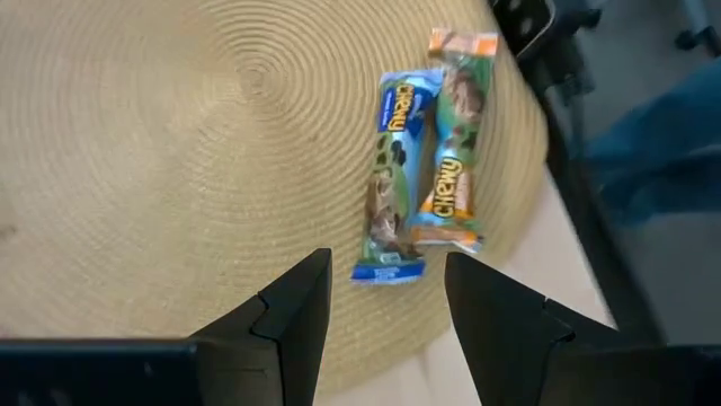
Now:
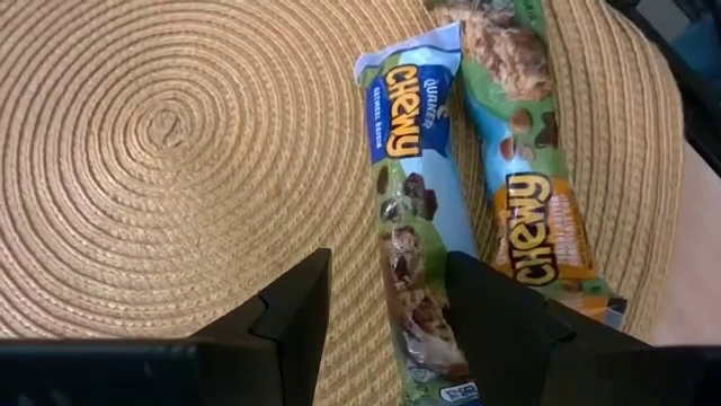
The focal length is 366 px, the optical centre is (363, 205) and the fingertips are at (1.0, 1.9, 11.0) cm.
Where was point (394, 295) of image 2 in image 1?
[373, 200]
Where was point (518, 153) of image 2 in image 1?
[452, 147]
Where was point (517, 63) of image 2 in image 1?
[466, 102]
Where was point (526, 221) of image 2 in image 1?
[446, 182]
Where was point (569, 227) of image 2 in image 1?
[466, 190]
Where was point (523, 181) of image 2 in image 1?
[450, 161]
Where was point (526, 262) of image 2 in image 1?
[440, 203]
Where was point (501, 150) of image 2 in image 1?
[444, 143]
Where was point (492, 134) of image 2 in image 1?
[444, 138]
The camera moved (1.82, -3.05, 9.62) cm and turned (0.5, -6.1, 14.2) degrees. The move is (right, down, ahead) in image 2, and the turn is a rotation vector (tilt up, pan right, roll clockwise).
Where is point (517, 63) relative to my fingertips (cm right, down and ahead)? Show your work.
Same point in image 1: (466, 102)
Lens distortion: small
With the camera's turn undone = (466, 102) rotated by (-0.5, 6.1, -14.2) degrees = (479, 74)
Shift in x = 479 - 517 = -38 px
Pixels from centre = 479 - 363 = 116 px
Depth = (focal length * move right - pixels from centre * move ahead) / shift = (366 * 1.82 - 116 * 9.62) / (-38) = (666.12 - 1115.92) / (-38) = -449.8 / (-38) = 11.8 cm
Right of the camera = (x - centre x) * depth / focal length = (517 - 363) * 11.8 / 366 = 5.0 cm
Down from the camera = (y - centre y) * depth / focal length = (63 - 205) * 11.8 / 366 = -4.6 cm
From the fingertips = (right, down, depth) - fingertips = (5.0, -4.6, 11.8) - (1.0, 1.9, 11.0) = (4.0, -6.5, 0.8) cm
Between the fingers? no
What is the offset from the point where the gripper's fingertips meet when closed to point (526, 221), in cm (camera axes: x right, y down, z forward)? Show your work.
Same point in image 1: (446, 182)
Lens distortion: small
With the camera's turn undone = (446, 182) rotated by (-0.5, 6.1, -14.2) degrees = (480, 159)
Shift in y = 159 - 221 = -62 px
Pixels from centre = 159 - 205 = -46 px
Depth = (focal length * move down - pixels from centre * move ahead) / shift = (366 * (-3.05) - (-46) * 9.62) / (-62) = (-1116.3 - (-442.52)) / (-62) = -673.78 / (-62) = 10.9 cm
Right of the camera = (x - centre x) * depth / focal length = (526 - 363) * 10.9 / 366 = 4.9 cm
Down from the camera = (y - centre y) * depth / focal length = (221 - 205) * 10.9 / 366 = 0.5 cm
From the fingertips = (right, down, depth) - fingertips = (4.9, 0.5, 10.9) - (1.0, 1.9, 11.0) = (3.9, -1.4, -0.1) cm
Between the fingers? maybe
